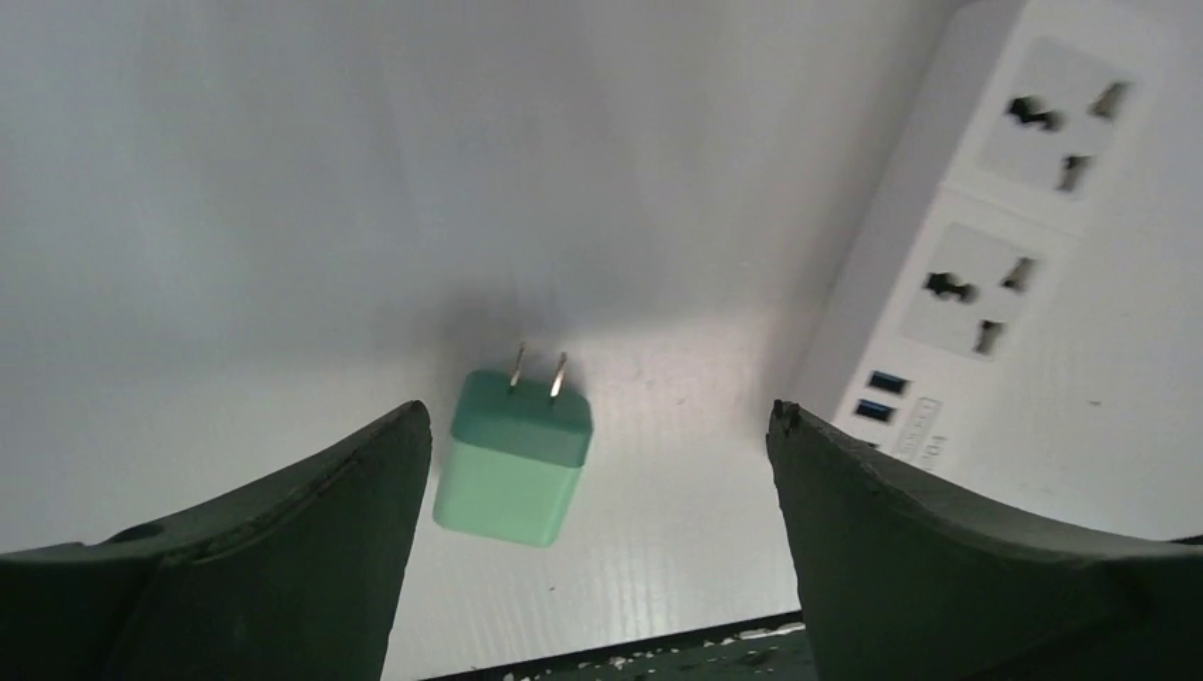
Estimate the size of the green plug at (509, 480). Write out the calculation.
True span ≈ 4.9 cm
Endpoints: (497, 538), (532, 382)
Span in the image = √((532 - 497)² + (538 - 382)²) = 160 px
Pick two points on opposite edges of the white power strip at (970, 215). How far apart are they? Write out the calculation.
True span ≈ 5.6 cm
Endpoints: (884, 177), (1071, 259)
Span in the image = √((1071 - 884)² + (259 - 177)²) = 204 px
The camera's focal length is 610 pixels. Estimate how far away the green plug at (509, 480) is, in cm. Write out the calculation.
Depth = focal length × true span / span in the image = 610 × 4.9 / 160 = 18.7 cm
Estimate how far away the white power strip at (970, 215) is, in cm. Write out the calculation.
Depth = focal length × true span / span in the image = 610 × 5.6 / 204 = 16.7 cm
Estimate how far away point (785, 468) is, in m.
0.135
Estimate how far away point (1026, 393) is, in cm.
22.0
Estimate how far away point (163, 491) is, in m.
0.199
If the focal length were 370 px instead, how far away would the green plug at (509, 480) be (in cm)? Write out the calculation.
Depth = focal length × true span / span in the image = 370 × 4.9 / 160 = 11.3 cm
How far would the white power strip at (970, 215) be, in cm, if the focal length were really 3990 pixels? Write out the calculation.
Depth = focal length × true span / span in the image = 3990 × 5.6 / 204 = 109.5 cm
